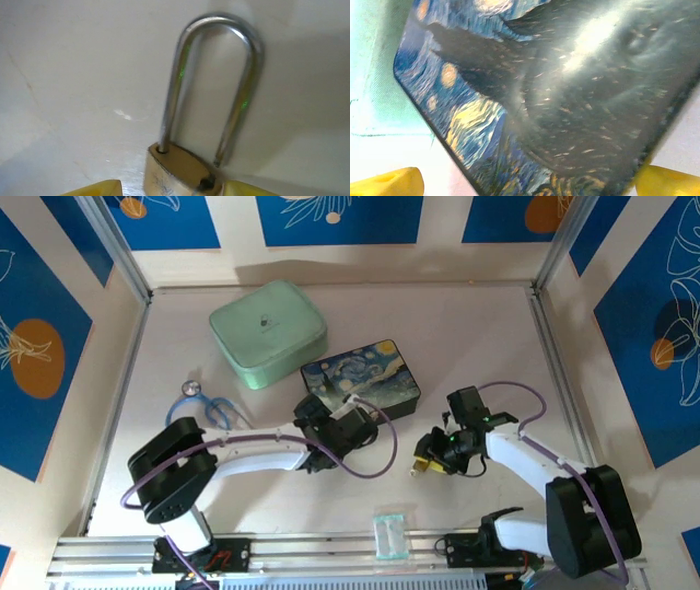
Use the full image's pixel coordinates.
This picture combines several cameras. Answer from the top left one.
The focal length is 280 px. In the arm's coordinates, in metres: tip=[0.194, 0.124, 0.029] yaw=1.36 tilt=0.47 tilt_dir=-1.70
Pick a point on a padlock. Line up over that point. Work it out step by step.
Padlock: at (181, 185)
Where the gripper would land: (172, 193)
Gap right in the image: about 0.004 m
Gap up in the image: about 0.006 m
Image right, in the arm's axes = (cos(yaw), sin(yaw)) = (cos(1.36), sin(1.36)) = (0.209, 0.978)
Image up, in the arm's axes = (-sin(yaw), cos(yaw)) = (-0.978, 0.209)
Move = gap right * image right + gap up * image up = 0.004 * (0.209, 0.978) + 0.006 * (-0.978, 0.209) = (-0.005, 0.005) m
Goal = tip + move = (0.194, 0.124) + (-0.005, 0.005) = (0.189, 0.129) m
Length of the move = sqrt((-0.005)^2 + 0.005^2) = 0.007 m
Lined up to begin with (within 0.02 m)? 0.007 < 0.02, so yes
